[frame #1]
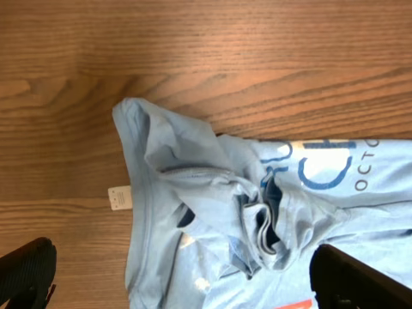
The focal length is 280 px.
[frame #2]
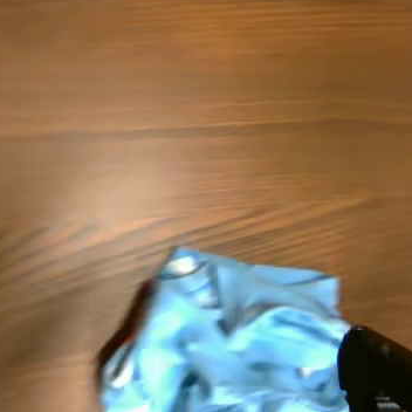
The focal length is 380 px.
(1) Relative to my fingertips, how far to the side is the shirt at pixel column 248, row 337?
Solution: Right: 8.0 centimeters
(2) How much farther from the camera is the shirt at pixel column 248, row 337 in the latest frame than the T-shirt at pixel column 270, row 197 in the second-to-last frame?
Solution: 6.2 centimeters
